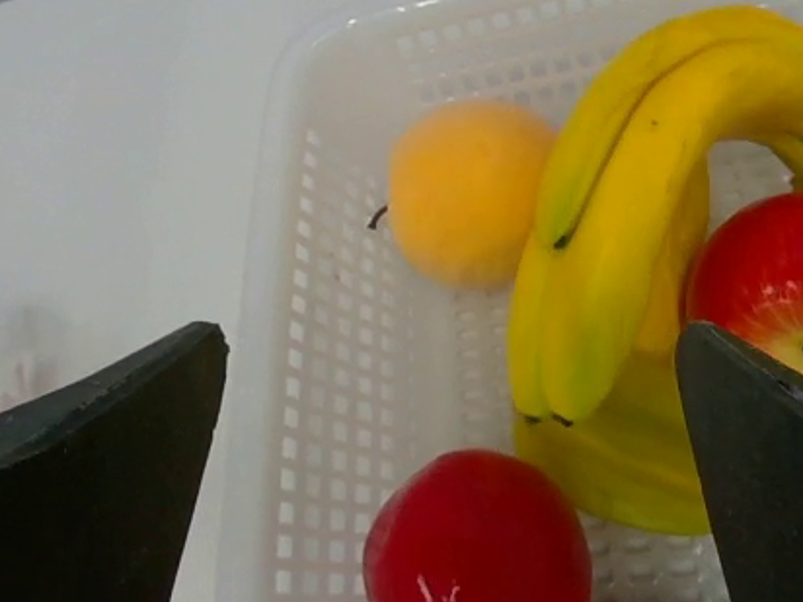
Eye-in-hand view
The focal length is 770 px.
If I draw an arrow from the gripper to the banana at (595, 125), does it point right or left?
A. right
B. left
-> A. right
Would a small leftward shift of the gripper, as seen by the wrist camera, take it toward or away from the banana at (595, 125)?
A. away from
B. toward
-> A. away from
